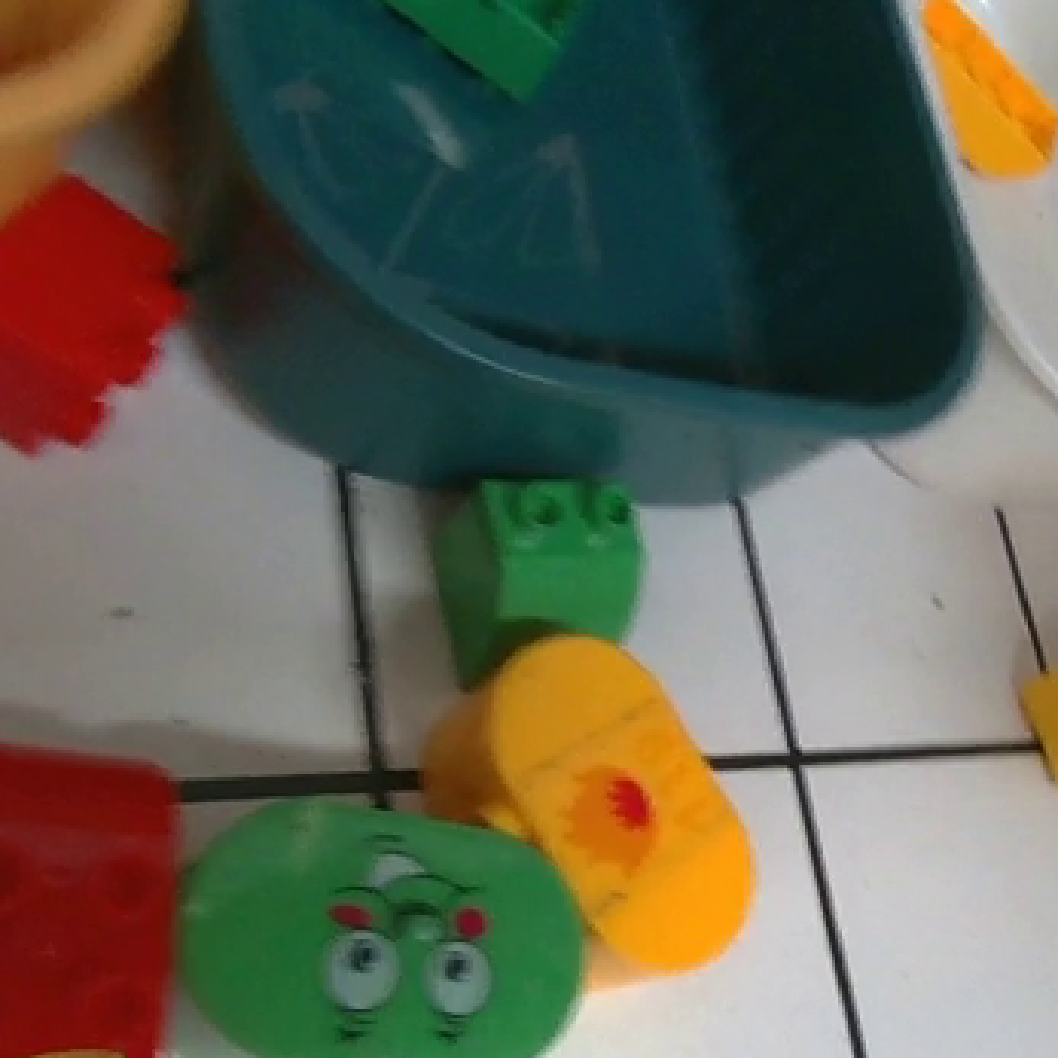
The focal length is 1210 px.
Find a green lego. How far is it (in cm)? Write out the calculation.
Position in the image: (379, 952)
Edges: (181, 955), (580, 955)
Apparent size = 580 - 181 = 399 px
Real size: about 6.0 cm
Depth = focal length * real size / apparent size = 1210 * 6.0 / 399 = 18.2 cm
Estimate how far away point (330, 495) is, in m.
0.232
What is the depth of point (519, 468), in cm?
22.6
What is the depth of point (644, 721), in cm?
21.8
